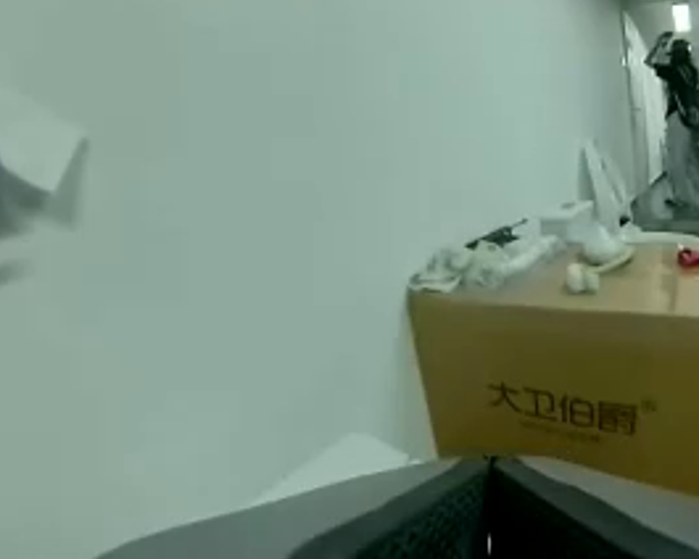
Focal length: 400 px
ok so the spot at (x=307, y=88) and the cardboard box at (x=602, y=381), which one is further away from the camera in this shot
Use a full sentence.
Between the spot at (x=307, y=88) and the cardboard box at (x=602, y=381), the greater distance from the camera belongs to the spot at (x=307, y=88).

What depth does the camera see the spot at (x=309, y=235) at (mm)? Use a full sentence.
The camera is separated from the spot at (x=309, y=235) by 796 mm.

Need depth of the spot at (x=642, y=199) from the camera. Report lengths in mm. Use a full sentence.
The spot at (x=642, y=199) lies at roughly 3323 mm from the camera.

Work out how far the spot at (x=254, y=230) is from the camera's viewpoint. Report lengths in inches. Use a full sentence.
In camera coordinates, the spot at (x=254, y=230) has a depth of 28.3 in.

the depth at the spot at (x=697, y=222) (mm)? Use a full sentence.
The spot at (x=697, y=222) appears at a camera distance of 2433 mm.

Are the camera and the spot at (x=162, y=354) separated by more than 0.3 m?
yes

